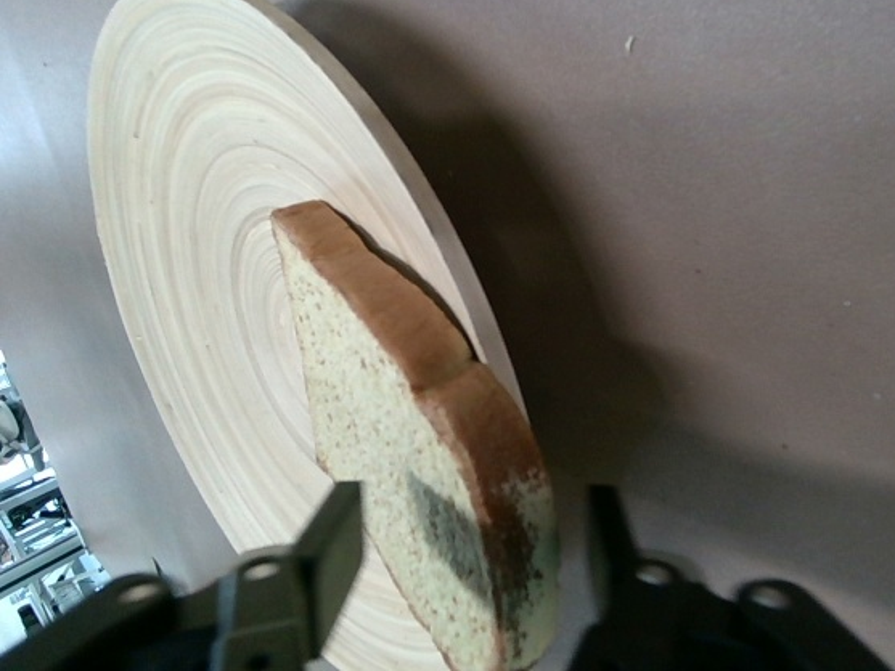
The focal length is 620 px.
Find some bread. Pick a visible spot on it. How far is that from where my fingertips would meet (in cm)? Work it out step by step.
Where the fingertips would meet: pixel (477, 514), depth: about 16.4 cm
Bread: pixel (433, 463), depth: about 14.1 cm
Ahead = object depth - fingertip depth = 14.1 - 16.4 = -2.3 cm
Right of the fingertips: about -0.8 cm
Down from the fingertips: about -2.0 cm
Straight-line distance = sqrt(ahead^2 + right^2 + down^2) = sqrt((-2.3)^2 + (-0.8)^2 + (-2.0)^2) = 3.2 cm
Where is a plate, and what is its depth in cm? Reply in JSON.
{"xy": [211, 204], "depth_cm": 27.2}
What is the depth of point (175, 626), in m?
0.10
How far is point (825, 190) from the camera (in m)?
0.13
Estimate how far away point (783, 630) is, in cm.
9.6
